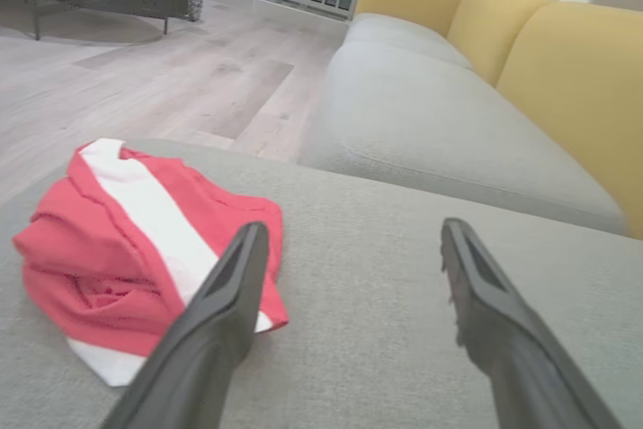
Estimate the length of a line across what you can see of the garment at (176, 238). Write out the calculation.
True size ≈ 17.8 cm
Endpoints: (28, 294), (272, 202)
Size in the image = √((272 − 28)² + (294 − 202)²) = 261 px
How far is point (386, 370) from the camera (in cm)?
27.1
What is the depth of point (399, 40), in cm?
176.9
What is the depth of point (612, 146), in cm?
88.4
